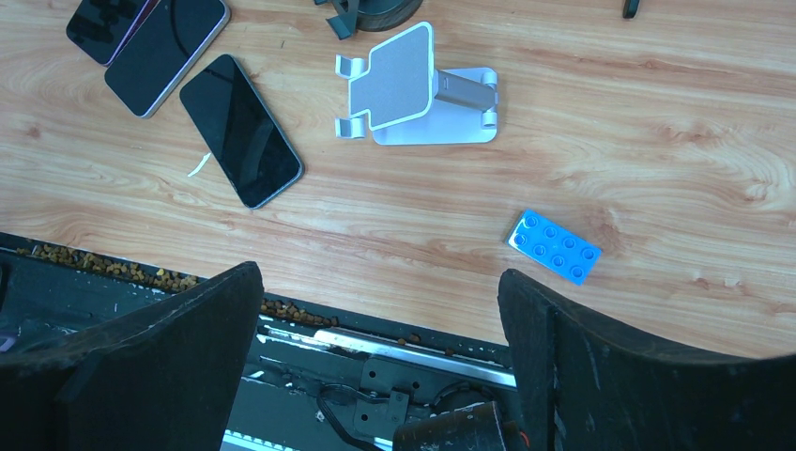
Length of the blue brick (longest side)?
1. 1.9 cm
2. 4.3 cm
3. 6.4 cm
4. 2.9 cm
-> 3.
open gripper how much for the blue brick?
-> 3.1 cm.
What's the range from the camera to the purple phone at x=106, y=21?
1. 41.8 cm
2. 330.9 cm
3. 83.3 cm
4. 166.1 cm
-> 1.
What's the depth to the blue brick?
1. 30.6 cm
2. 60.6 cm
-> 1.
